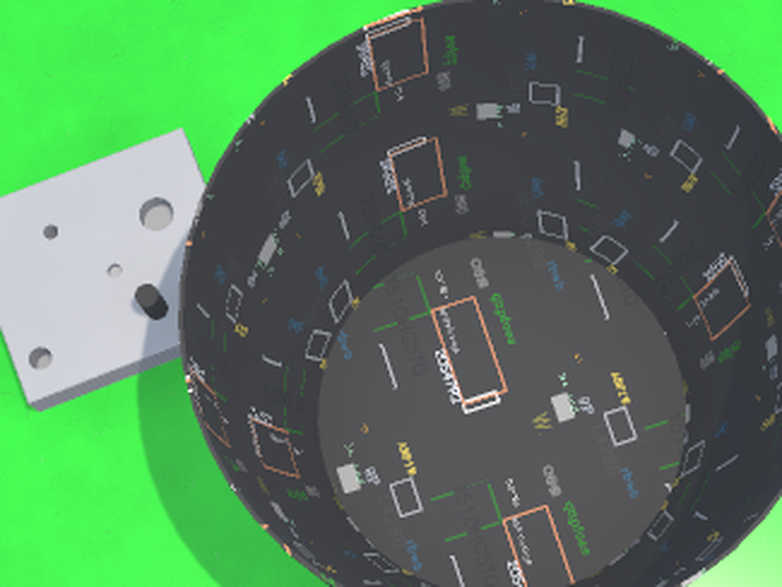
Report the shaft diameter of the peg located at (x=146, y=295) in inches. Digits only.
0.3
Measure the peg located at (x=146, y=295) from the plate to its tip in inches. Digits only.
0.7
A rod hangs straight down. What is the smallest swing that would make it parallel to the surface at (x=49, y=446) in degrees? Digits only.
90
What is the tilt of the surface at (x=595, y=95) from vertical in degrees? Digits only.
5
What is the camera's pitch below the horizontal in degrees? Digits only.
75
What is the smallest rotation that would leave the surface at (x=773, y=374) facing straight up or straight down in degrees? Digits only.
83
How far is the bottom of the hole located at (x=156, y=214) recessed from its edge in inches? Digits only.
0.4
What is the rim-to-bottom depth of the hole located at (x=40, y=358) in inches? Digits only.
0.4
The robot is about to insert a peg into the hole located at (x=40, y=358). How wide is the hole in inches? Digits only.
0.3
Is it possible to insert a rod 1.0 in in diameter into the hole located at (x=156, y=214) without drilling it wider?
No.
